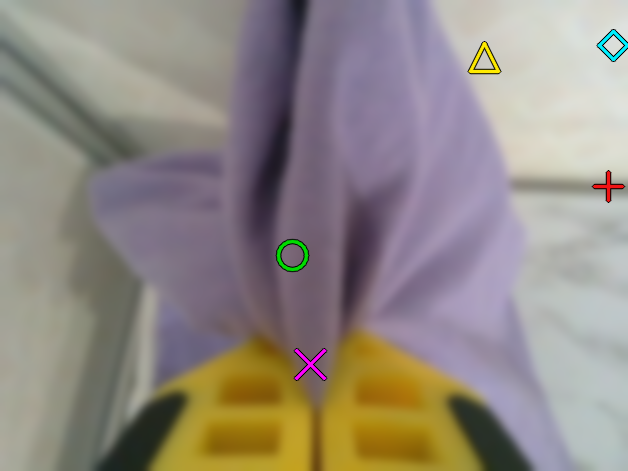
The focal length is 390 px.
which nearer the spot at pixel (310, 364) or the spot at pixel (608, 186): spot at pixel (310, 364)
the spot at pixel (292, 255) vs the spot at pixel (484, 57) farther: spot at pixel (484, 57)
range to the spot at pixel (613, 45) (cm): 22
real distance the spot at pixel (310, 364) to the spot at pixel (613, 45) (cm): 26
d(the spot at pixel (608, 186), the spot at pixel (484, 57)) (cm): 22
